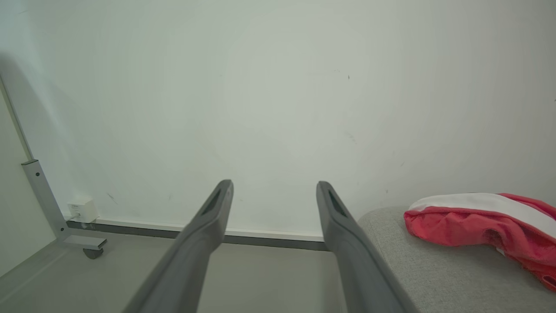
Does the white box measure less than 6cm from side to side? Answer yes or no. No
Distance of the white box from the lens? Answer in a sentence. The white box lies at roughly 81.8cm from the camera.
